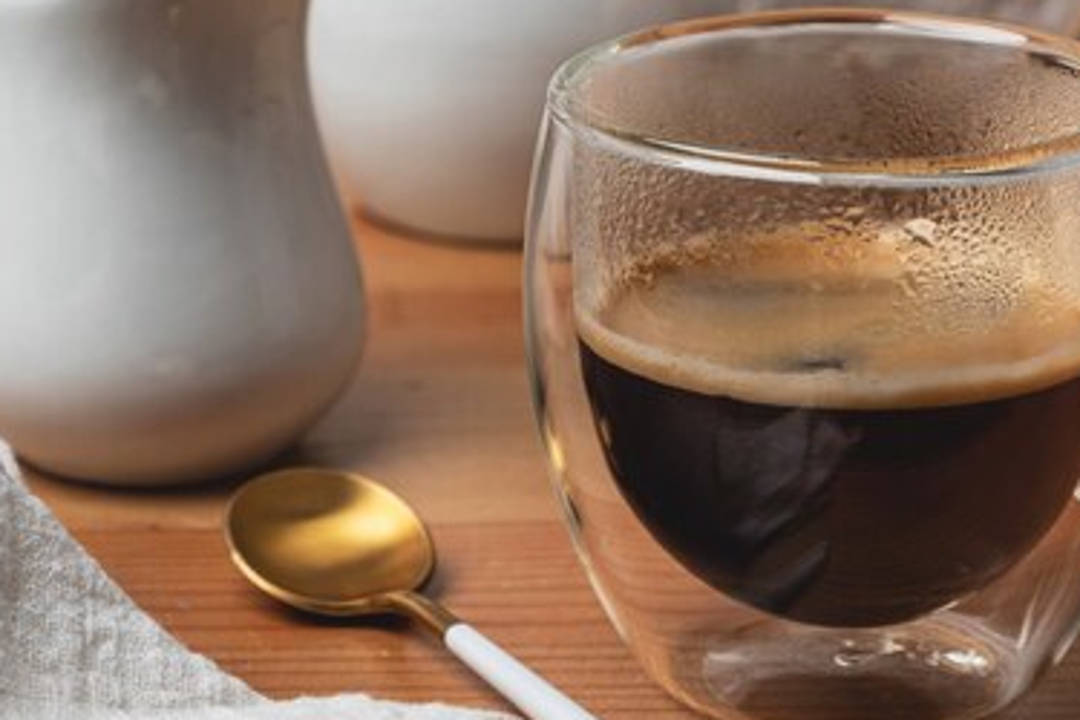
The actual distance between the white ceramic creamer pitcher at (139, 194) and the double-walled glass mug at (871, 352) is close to 13.7cm.
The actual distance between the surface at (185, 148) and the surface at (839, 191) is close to 12.9cm.
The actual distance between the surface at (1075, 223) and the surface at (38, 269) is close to 17.6cm.
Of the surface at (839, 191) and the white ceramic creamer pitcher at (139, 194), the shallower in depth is the surface at (839, 191).
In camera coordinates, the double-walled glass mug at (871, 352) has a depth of 48.2cm.
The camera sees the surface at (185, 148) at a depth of 55.1cm.
